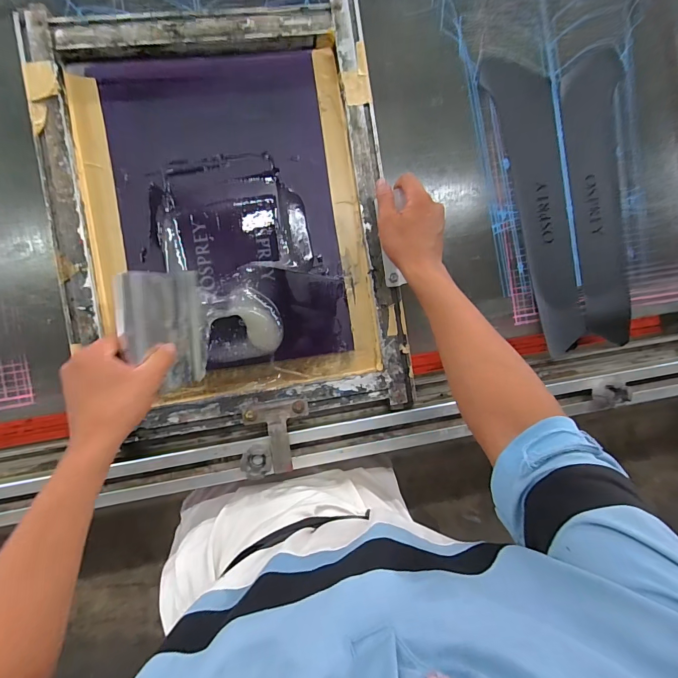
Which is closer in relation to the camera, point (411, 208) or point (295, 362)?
point (411, 208)

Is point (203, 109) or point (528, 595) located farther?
point (203, 109)

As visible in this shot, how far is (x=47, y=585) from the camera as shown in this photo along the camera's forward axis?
291mm

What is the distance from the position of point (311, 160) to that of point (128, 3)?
1.017 ft

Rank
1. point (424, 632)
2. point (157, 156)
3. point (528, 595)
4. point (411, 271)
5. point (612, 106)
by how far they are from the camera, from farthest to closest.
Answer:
1. point (612, 106)
2. point (157, 156)
3. point (411, 271)
4. point (528, 595)
5. point (424, 632)

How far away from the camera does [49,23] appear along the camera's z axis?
1.498ft

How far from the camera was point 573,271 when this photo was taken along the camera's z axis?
560mm

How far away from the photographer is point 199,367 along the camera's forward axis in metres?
0.490

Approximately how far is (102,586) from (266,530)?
1255 millimetres

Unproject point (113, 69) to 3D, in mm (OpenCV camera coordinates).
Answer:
(-291, -349, 483)

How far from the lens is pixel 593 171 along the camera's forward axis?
56.5 centimetres

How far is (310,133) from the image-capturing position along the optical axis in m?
0.515

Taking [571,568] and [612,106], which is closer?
[571,568]

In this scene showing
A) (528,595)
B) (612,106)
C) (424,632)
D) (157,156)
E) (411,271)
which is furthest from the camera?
(612,106)

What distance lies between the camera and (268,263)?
1.685 feet

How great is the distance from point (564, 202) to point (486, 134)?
155 mm

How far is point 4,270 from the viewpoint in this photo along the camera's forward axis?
0.477m

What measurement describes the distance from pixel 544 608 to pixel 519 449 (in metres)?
0.118

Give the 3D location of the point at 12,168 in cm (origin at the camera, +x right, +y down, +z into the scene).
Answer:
(-41.6, -21.7, 47.6)

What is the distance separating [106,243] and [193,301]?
144 mm

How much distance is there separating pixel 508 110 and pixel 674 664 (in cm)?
62.0

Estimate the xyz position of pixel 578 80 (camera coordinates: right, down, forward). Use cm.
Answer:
(35.2, -38.1, 54.9)

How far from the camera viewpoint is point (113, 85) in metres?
0.485
